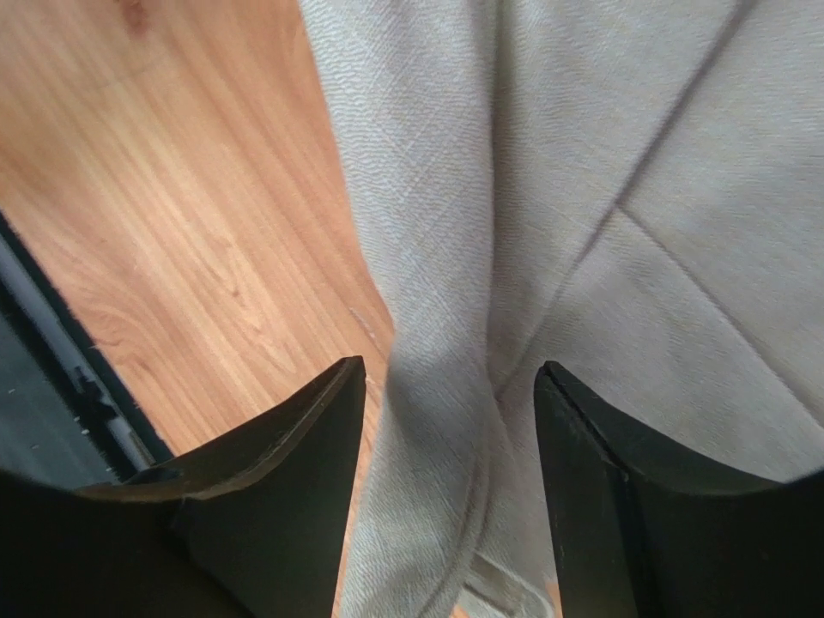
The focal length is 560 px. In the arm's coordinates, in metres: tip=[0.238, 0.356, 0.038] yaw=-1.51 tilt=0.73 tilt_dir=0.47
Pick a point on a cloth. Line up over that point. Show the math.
Cloth: at (679, 191)
Going straight down, the gripper lands at: (446, 370)
Offset right in the image ≈ 0.056 m
Offset up in the image ≈ 0.047 m
Image right, in the arm's axes = (cos(yaw), sin(yaw)) = (cos(-1.51), sin(-1.51)) = (0.061, -0.998)
Image up, in the arm's axes = (-sin(yaw), cos(yaw)) = (0.998, 0.061)
Move = offset right × image right + offset up × image up = 0.056 × (0.061, -0.998) + 0.047 × (0.998, 0.061) = (0.050, -0.053) m
Goal = tip + move = (0.238, 0.356) + (0.050, -0.053) = (0.288, 0.303) m
Distance to move = √(0.050² + (-0.053)²) = 0.073 m
Already lined up (within 0.02 m)? 0.073 ≥ 0.02, so no
